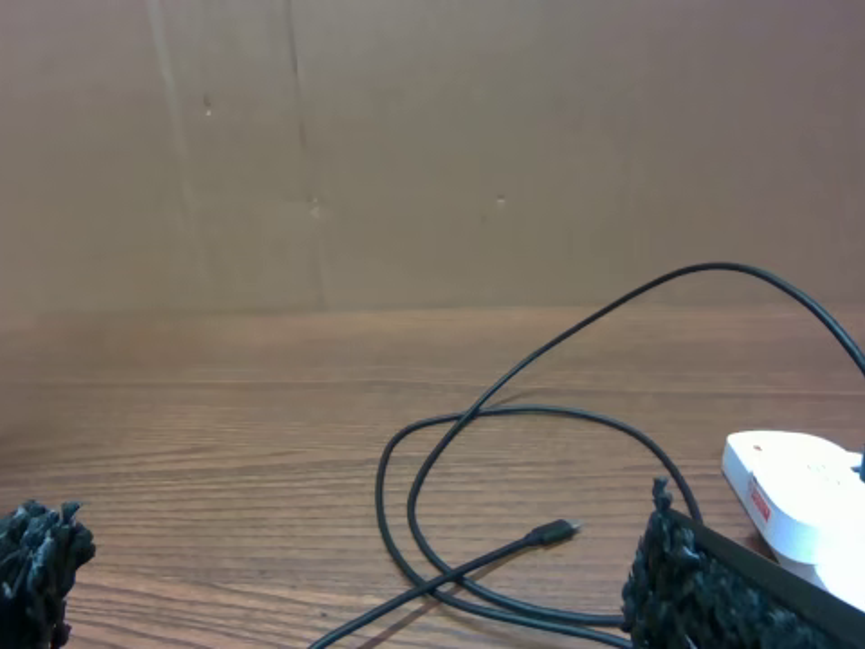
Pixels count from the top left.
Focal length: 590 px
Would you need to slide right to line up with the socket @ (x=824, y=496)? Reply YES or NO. YES
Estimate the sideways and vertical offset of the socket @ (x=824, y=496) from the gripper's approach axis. right 21.4 cm / down 11.3 cm
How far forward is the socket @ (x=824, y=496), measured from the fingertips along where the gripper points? approx. 13.9 cm
